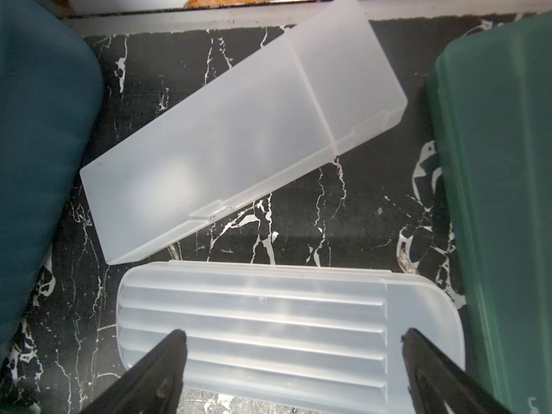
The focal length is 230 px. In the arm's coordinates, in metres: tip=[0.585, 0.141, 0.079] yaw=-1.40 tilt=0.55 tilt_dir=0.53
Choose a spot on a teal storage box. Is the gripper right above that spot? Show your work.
Teal storage box: at (529, 87)
Spot straight below the gripper: (312, 302)
Gap right in the picture ≈ 0.105 m
Gap up in the picture ≈ 0.107 m
Picture right, in the arm's axes = (cos(yaw), sin(yaw)) = (cos(-1.40), sin(-1.40)) = (0.170, -0.985)
Picture up, in the arm's axes = (-sin(yaw), cos(yaw)) = (0.985, 0.170)
Move = gap right * picture right + gap up * picture up = 0.105 * (0.170, -0.985) + 0.107 * (0.985, 0.170) = (0.123, -0.085) m
Goal = tip + move = (0.585, 0.141) + (0.123, -0.085) = (0.708, 0.056) m
Length of the move = sqrt(0.123^2 + (-0.085)^2) = 0.150 m
Lined up (within 0.02 m)? 0.150 >= 0.02, so no
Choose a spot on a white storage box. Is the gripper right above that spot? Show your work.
White storage box: at (147, 188)
Spot straight below the gripper: (312, 302)
Gap right in the picture ≈ -0.110 m
Gap up in the picture ≈ 0.066 m
Picture right, in the arm's axes = (cos(yaw), sin(yaw)) = (cos(-1.40), sin(-1.40)) = (0.170, -0.985)
Picture up, in the arm's axes = (-sin(yaw), cos(yaw)) = (0.985, 0.170)
Move = gap right * picture right + gap up * picture up = -0.110 * (0.170, -0.985) + 0.066 * (0.985, 0.170) = (0.046, 0.120) m
Goal = tip + move = (0.585, 0.141) + (0.046, 0.120) = (0.631, 0.261) m
Length of the move = sqrt(0.046^2 + 0.120^2) = 0.129 m
Lined up (within 0.02 m)? 0.129 >= 0.02, so no
